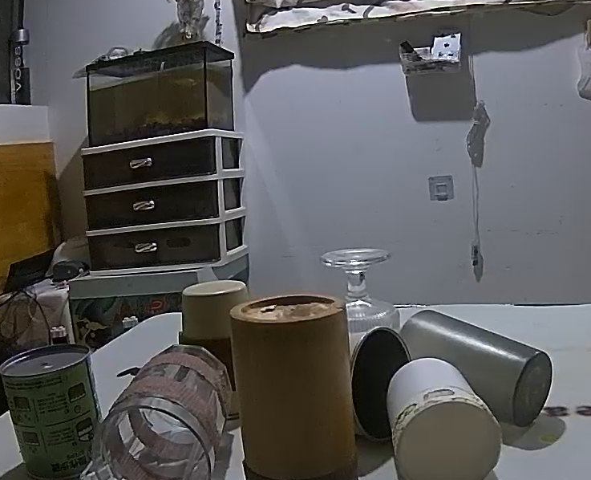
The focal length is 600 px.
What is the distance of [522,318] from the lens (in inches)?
27.58

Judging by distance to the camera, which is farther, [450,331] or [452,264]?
[452,264]

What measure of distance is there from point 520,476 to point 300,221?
1139 millimetres

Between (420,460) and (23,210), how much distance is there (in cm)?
137.9

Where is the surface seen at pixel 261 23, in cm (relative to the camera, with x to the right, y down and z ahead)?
(-9.7, -52.1, 137.8)

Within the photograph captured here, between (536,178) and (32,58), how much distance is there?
1405 mm

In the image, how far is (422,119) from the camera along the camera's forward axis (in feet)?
4.458

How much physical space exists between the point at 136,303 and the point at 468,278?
2.506 feet

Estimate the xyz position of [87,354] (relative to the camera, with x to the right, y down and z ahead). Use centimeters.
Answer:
(-15.9, 8.0, 42.9)

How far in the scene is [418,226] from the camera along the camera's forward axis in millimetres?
1395

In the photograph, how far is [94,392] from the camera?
428 mm

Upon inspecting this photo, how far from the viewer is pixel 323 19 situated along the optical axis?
133.8cm

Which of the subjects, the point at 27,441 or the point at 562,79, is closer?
the point at 27,441

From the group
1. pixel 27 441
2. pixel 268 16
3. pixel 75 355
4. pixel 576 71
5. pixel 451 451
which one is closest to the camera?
pixel 451 451

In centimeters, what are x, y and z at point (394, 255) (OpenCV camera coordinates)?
(23.4, 3.7, 141.7)

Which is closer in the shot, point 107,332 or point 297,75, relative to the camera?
point 107,332

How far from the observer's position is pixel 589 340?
1.969 feet

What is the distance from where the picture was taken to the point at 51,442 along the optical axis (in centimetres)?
39.5

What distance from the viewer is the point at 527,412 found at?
41.1 cm

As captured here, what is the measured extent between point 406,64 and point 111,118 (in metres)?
0.688

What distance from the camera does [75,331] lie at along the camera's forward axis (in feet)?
4.215

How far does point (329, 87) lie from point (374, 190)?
27.1 centimetres

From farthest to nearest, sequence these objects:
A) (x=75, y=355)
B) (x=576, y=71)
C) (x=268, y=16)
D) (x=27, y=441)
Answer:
(x=268, y=16), (x=576, y=71), (x=75, y=355), (x=27, y=441)
